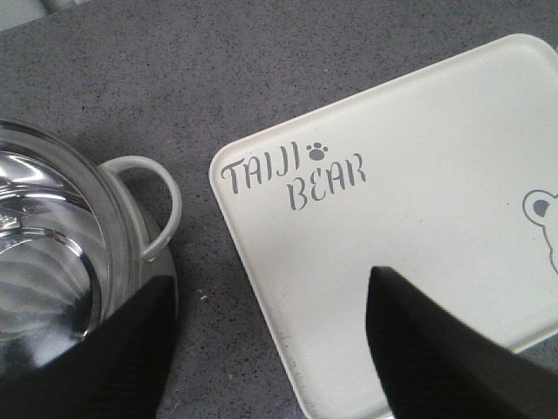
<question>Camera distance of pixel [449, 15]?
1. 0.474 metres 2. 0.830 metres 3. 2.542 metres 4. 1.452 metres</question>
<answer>1</answer>
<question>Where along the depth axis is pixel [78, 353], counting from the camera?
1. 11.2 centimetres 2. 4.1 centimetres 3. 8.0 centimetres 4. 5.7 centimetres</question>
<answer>3</answer>
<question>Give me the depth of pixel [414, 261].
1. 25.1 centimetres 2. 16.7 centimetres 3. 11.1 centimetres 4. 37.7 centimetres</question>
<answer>4</answer>
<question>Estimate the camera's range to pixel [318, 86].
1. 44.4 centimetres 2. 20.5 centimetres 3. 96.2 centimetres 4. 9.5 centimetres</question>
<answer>1</answer>
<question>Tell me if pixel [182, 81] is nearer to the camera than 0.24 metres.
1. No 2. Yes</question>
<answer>1</answer>
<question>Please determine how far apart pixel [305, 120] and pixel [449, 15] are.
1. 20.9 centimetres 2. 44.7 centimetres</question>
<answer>1</answer>
